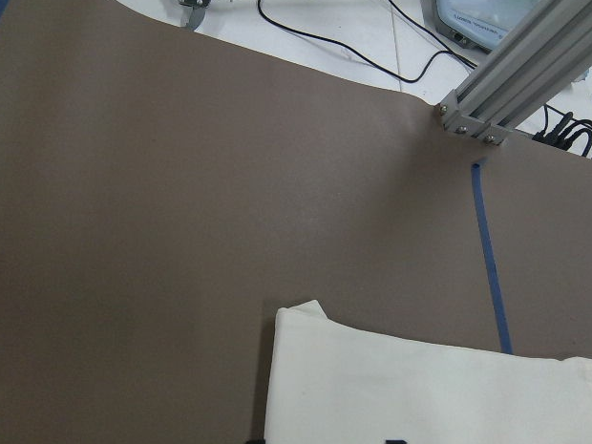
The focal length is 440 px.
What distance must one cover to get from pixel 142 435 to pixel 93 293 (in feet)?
0.265

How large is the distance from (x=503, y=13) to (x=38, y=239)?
79.0cm

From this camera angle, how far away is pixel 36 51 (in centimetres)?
30.4

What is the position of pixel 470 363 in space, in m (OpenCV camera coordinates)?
(0.124, 0.101, 0.316)

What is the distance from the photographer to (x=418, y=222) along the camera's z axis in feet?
1.177

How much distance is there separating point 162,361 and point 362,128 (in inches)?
9.77

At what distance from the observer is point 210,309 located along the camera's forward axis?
10.51 inches

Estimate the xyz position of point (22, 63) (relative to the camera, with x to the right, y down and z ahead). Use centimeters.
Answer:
(-18.3, -10.6, 29.6)

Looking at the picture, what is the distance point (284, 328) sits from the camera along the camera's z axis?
0.906ft

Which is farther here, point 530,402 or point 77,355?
point 530,402

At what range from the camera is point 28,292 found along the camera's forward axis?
0.773ft

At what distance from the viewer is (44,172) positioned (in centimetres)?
26.8

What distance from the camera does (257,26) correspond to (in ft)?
1.824

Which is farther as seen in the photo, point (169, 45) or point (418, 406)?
point (169, 45)

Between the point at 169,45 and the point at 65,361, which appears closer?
the point at 65,361

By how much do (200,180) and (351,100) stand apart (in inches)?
6.55

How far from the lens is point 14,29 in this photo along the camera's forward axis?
12.03 inches

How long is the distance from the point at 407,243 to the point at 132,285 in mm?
202

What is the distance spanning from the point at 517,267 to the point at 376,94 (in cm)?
19.6

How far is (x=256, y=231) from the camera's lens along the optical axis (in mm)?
302

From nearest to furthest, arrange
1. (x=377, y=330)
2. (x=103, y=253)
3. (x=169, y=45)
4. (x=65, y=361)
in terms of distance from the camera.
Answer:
(x=65, y=361), (x=103, y=253), (x=377, y=330), (x=169, y=45)

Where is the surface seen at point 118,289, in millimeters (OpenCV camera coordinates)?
(-101, 39, 253)

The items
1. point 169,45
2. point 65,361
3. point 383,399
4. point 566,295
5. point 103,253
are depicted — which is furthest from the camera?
point 566,295
